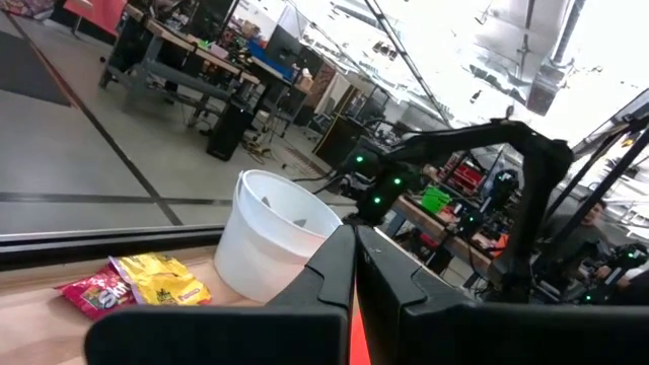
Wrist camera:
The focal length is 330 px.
<question>Which one is deeper in the image, the white cup at column 271, row 238 or pixel column 385, row 302?</question>
<answer>The white cup at column 271, row 238.</answer>
<question>Relative to the camera, is the yellow packet at column 162, row 281 nearer than pixel column 498, row 258?</question>
<answer>Yes.</answer>
<question>If you measured straight from the yellow packet at column 162, row 281 to the white cup at column 271, row 238 with a ruler, what would you get in m? Roughly is fine.</question>
<answer>Around 0.11 m.</answer>
<question>For this image, determine the depth of pixel column 227, row 171. In m, please. Roughly is fine.</question>
<answer>Around 3.25 m.</answer>
<question>how far between pixel column 227, row 171 and pixel column 562, row 121
In m, please. Roughly is fine.</question>
<answer>Around 3.99 m.</answer>
<question>Please report the distance between the lens and pixel column 279, row 65. In m, please. Roughly is fine.</question>
<answer>Around 4.56 m.</answer>
<question>Range to pixel column 558, row 177 in m? Roughly is fine.</question>
<answer>Around 0.59 m.</answer>
<question>Which is the closer of the two, pixel column 487, row 221 or pixel column 562, row 121?</question>
<answer>Pixel column 487, row 221.</answer>
